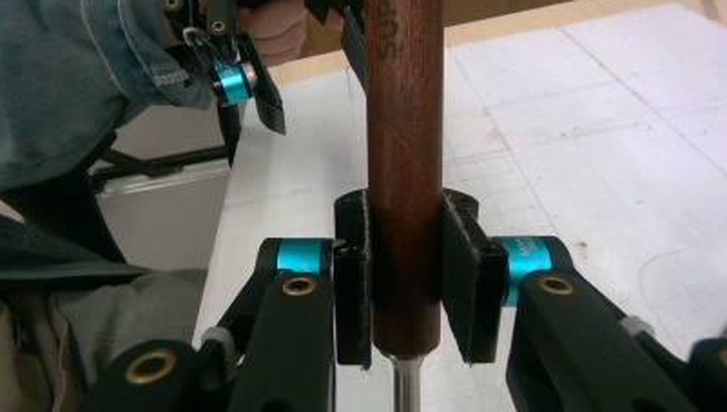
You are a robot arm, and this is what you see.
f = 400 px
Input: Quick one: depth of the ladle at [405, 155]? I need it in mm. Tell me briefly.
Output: The ladle at [405, 155] lies at roughly 88 mm from the camera.
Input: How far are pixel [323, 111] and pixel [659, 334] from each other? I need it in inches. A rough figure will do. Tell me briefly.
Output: From pixel [323, 111] to pixel [659, 334] it is 13 in.
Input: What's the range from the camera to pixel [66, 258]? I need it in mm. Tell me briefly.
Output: Pixel [66, 258] is at a depth of 438 mm.
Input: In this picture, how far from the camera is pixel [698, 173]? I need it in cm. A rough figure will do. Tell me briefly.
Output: The distance between the lens and pixel [698, 173] is 27 cm.
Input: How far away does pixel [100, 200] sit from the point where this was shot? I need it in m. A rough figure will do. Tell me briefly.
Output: The depth of pixel [100, 200] is 1.45 m.
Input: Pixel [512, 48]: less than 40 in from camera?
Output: Yes
